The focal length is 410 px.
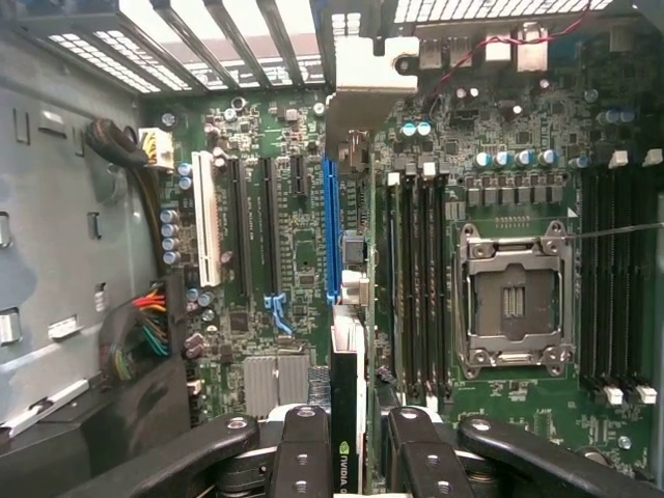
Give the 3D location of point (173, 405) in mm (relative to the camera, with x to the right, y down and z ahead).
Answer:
(-93, 89, 240)

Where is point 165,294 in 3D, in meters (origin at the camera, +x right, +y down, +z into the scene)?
(-0.104, 0.025, 0.256)

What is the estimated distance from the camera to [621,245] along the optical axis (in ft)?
0.847

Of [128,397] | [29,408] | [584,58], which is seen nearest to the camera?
[29,408]

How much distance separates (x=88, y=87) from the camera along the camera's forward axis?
21.3 cm

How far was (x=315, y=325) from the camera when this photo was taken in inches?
10.81

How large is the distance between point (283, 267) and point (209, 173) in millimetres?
77

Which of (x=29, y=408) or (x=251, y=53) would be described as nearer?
(x=29, y=408)

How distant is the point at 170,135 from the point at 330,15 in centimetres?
14.6

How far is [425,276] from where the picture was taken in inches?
10.45

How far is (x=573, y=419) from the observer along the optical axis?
272mm

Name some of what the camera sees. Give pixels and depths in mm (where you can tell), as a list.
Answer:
- empty processor socket (514, 301): 265 mm
- gpu (350, 398)
- motherboard (296, 260): 272 mm

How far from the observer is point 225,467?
9.2 cm

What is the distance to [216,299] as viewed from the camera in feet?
0.905

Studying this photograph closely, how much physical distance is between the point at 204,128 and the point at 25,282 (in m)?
0.140

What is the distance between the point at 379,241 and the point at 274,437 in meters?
0.181

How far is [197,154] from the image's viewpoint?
25.7 centimetres

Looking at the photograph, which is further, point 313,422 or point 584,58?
point 584,58
